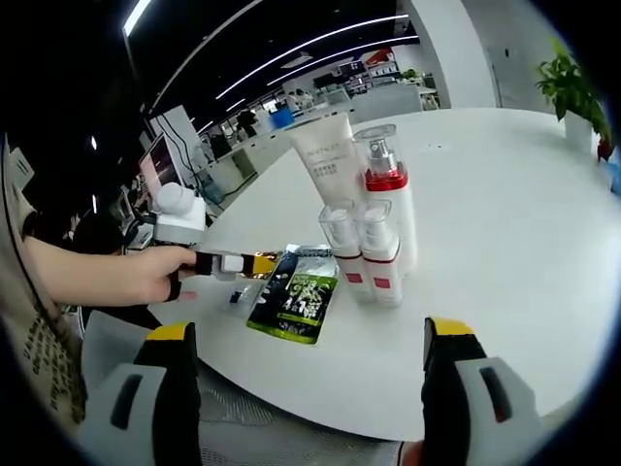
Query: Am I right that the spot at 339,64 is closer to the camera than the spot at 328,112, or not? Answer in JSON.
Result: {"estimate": false}
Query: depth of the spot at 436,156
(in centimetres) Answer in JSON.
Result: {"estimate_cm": 39.7}
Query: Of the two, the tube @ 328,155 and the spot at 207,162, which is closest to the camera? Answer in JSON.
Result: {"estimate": "tube @ 328,155"}
